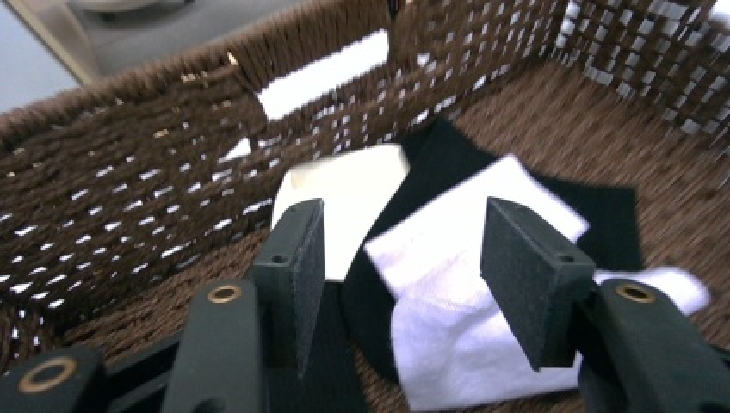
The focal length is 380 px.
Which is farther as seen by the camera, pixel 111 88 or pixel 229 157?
pixel 229 157

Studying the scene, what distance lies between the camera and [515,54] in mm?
268

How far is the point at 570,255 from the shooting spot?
72 mm

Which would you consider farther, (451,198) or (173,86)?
(451,198)

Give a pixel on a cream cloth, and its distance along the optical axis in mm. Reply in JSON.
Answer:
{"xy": [357, 193], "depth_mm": 216}

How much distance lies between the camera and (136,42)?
4.844 feet

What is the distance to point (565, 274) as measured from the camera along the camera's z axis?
0.226 ft

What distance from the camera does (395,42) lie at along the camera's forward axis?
198 millimetres

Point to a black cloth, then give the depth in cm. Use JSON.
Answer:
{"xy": [606, 215], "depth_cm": 20.3}

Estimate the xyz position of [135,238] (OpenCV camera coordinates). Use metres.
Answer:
(-0.118, 0.016, 0.191)

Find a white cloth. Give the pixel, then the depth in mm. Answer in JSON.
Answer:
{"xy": [457, 327], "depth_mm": 136}

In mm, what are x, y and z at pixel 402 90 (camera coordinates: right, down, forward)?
(22, -69, 222)

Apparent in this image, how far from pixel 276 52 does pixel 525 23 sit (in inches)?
6.98

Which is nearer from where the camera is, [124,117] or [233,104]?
[124,117]

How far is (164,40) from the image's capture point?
1470 millimetres

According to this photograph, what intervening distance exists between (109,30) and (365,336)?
6.241ft

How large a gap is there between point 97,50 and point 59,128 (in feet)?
5.706

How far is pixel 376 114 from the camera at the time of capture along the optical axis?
22.4 cm

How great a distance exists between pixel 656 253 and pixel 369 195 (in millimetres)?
159

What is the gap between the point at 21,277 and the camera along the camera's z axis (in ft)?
0.565
